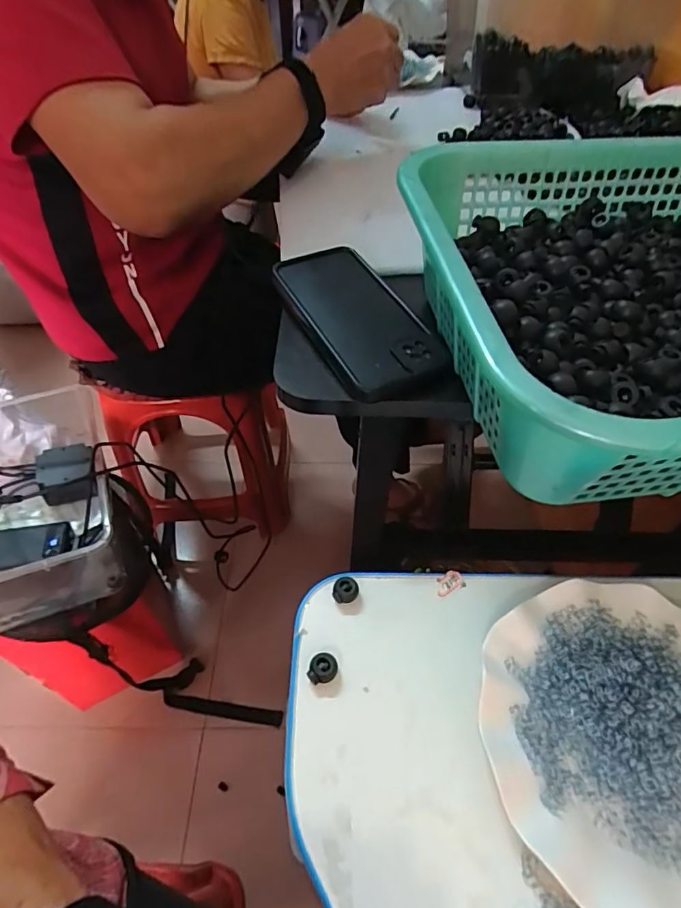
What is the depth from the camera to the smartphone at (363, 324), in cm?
38.8
